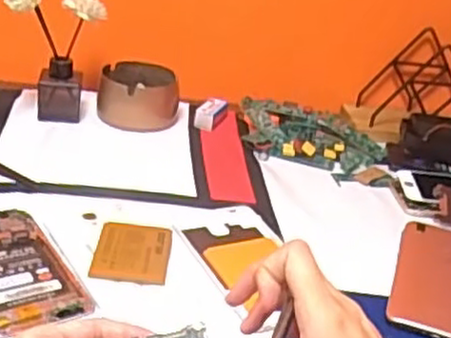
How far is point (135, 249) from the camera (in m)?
0.55
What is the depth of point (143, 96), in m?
0.77
